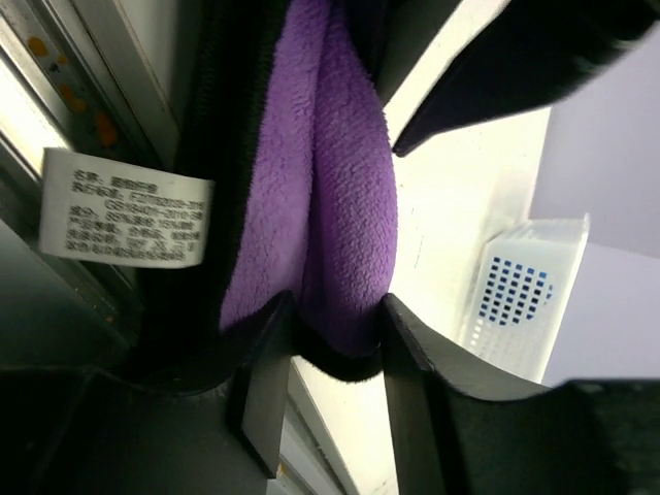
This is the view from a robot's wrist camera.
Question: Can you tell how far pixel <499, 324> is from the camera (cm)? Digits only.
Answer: 49.2

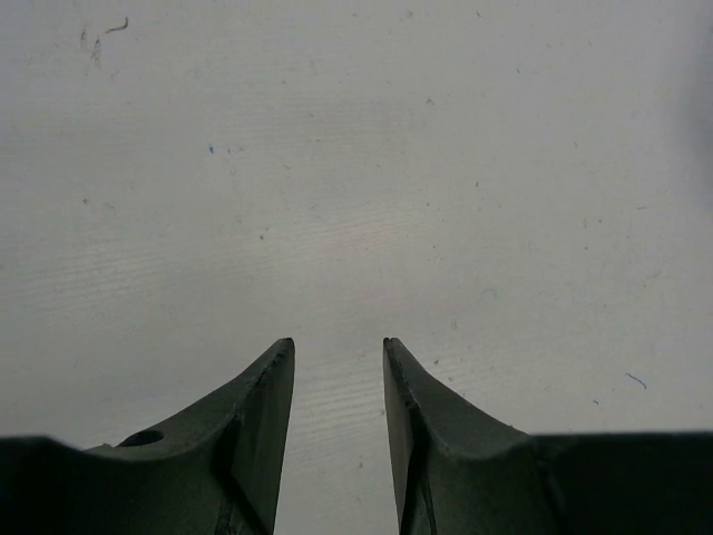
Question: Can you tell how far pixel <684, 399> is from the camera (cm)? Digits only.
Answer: 36.4

